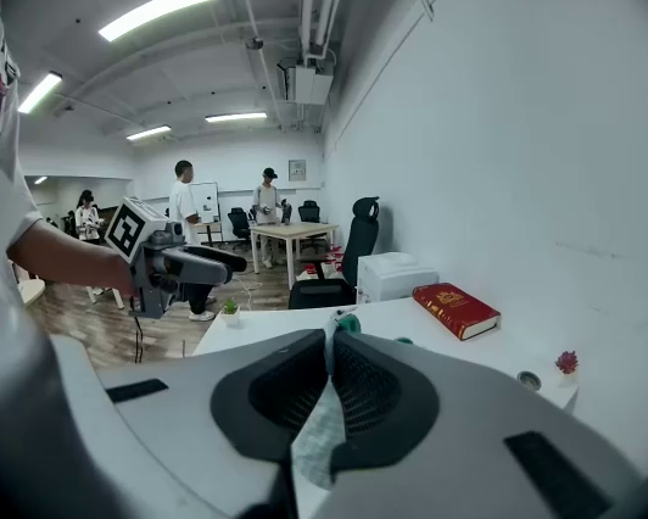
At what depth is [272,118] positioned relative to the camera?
364.8 cm

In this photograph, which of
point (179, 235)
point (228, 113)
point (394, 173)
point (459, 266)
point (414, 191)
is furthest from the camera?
point (228, 113)

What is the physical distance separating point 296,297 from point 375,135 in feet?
4.62

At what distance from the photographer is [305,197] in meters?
4.72

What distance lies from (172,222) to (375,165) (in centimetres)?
149.3

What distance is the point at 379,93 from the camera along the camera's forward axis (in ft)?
3.56

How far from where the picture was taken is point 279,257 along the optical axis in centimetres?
365.0

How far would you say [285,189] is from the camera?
180.89 inches

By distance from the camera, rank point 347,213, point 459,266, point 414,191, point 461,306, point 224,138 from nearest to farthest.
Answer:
point 461,306, point 459,266, point 414,191, point 347,213, point 224,138

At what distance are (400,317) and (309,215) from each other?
3.73m

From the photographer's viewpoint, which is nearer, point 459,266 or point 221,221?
point 459,266

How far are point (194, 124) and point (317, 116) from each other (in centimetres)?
319.0

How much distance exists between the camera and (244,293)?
242.9 cm

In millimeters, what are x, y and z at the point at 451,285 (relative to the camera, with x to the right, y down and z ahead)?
(522, 119, 671)

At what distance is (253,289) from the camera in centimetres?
254.5

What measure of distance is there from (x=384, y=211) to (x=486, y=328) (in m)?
1.03

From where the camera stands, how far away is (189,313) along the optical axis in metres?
1.84

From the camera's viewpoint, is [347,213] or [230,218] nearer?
[347,213]

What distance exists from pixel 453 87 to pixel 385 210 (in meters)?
0.89

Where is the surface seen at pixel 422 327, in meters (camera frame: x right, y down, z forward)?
(0.307, 0.220, 0.532)

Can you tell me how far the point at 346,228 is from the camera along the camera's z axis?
2465 mm

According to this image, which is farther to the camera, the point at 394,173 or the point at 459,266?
the point at 394,173

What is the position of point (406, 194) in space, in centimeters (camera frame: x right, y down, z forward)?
(48.4, -37.7, 98.0)
